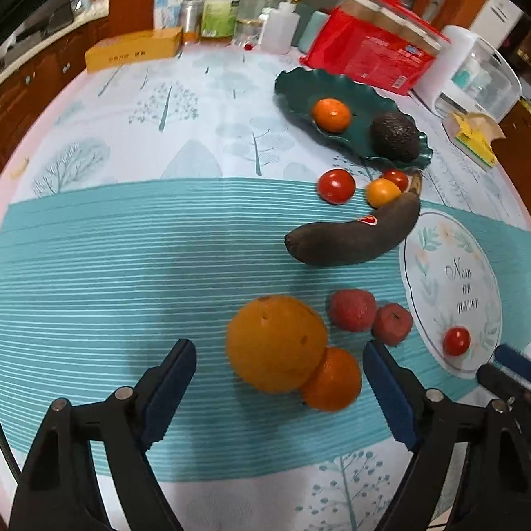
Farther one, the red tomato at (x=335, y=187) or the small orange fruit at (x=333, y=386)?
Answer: the red tomato
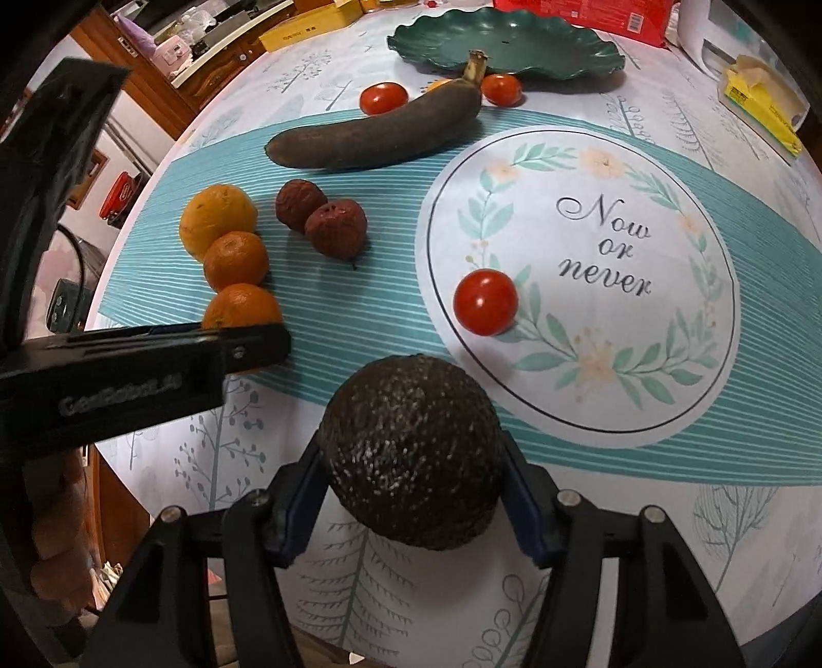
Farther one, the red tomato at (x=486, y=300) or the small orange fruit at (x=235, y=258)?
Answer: the small orange fruit
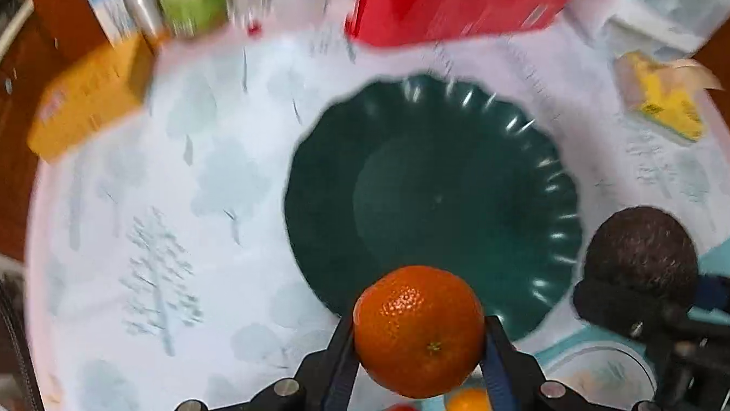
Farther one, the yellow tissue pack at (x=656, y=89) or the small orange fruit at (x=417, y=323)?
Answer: the yellow tissue pack
